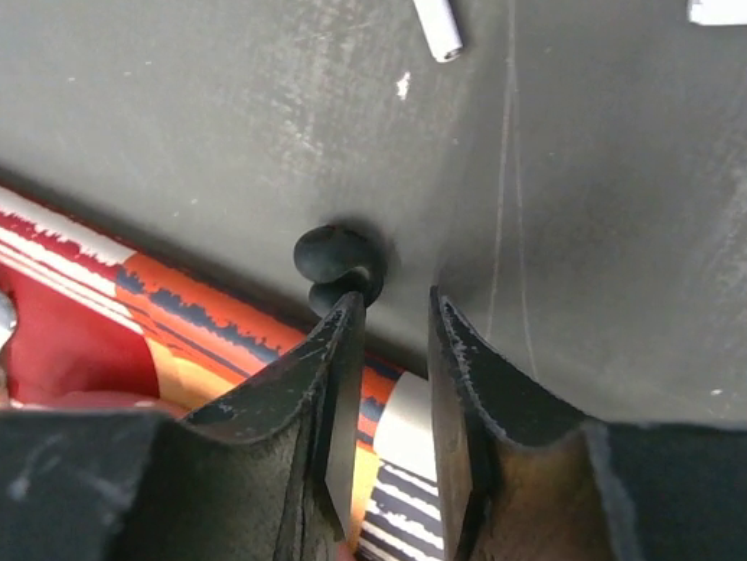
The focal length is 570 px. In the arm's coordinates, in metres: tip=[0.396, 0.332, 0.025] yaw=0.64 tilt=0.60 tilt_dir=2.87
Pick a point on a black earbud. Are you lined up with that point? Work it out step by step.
Black earbud: at (335, 257)
Where the gripper would land if lowered straight down: (404, 294)
Error right in the picture ~ -0.015 m
Error up in the picture ~ 0.012 m
Picture right, in the arm's axes = (cos(yaw), sin(yaw)) = (cos(0.64), sin(0.64)) = (0.802, 0.597)
Picture up, in the arm's axes = (-sin(yaw), cos(yaw)) = (-0.597, 0.802)
Move = error right * picture right + error up * picture up = -0.015 * (0.802, 0.597) + 0.012 * (-0.597, 0.802) = (-0.019, 0.001) m
Goal = tip + move = (0.396, 0.332) + (-0.019, 0.001) = (0.377, 0.333) m
Distance to move = sqrt((-0.019)**2 + 0.001**2) = 0.019 m
Lined up (within 0.02 m)? 0.019 < 0.02, so yes
